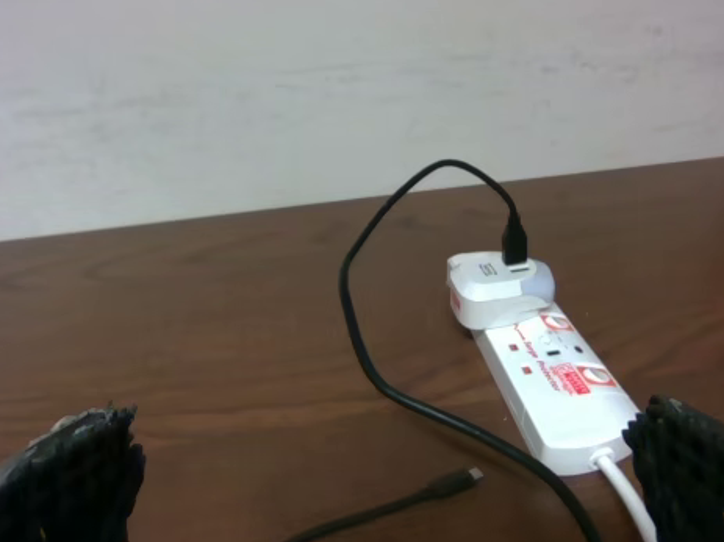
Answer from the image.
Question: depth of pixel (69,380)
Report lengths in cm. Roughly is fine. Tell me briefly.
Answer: Its depth is about 38 cm.

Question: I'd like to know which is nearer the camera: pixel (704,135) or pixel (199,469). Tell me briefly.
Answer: Pixel (199,469) is closest.

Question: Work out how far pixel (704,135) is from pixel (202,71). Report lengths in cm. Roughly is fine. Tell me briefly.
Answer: They're about 62 cm apart.

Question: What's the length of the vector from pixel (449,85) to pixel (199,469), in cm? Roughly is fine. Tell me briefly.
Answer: Somewhere around 47 cm.

